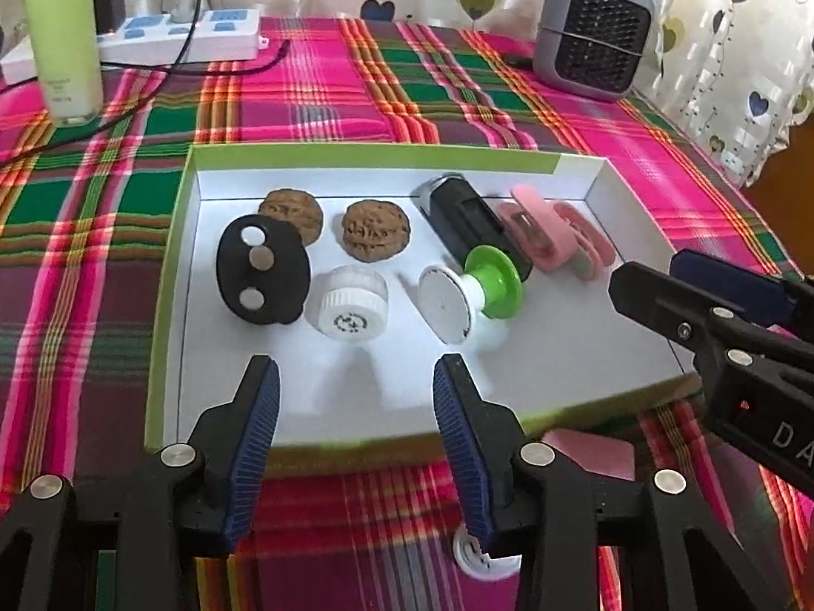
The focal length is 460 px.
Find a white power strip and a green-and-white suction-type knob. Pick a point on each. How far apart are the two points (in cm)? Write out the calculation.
White power strip: pixel (226, 35), depth ~ 34.2 cm
Green-and-white suction-type knob: pixel (452, 300), depth ~ 17.2 cm
Gap in the image plane ~ 24.6 cm
Depth gap = 34.2 - 17.2 = 17.0 cm
Distance = sqrt(gap in the image plane**2 + depth gap**2) = sqrt(24.6**2 + 17.0**2) = 29.9 cm
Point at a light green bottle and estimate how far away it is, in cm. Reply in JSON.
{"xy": [61, 22], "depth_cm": 22.0}
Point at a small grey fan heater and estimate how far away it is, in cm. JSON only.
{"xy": [596, 15], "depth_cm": 33.9}
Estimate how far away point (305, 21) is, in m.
0.444
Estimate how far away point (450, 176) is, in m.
0.230
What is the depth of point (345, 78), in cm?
35.2
